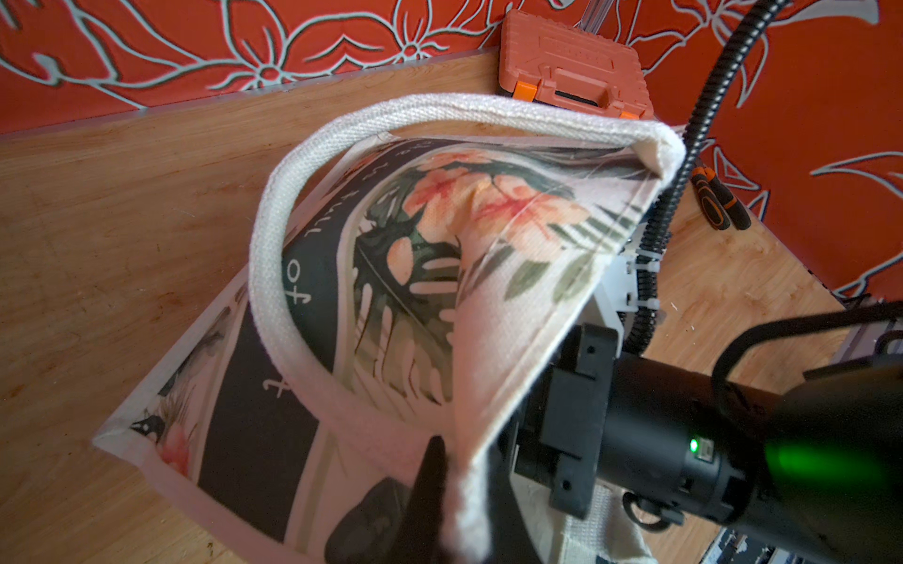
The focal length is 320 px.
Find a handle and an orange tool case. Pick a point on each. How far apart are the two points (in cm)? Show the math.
Handle: at (713, 212), depth ~ 52.9 cm
Orange tool case: at (566, 67), depth ~ 53.0 cm
Gap across the image ~ 33.6 cm
Depth gap = 53.0 - 52.9 = 0.1 cm
Distance = sqrt(gap across the image**2 + depth gap**2) = sqrt(33.6**2 + 0.1**2) = 33.6 cm
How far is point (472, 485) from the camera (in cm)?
7.2
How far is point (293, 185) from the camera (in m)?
0.16
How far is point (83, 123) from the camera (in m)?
0.36
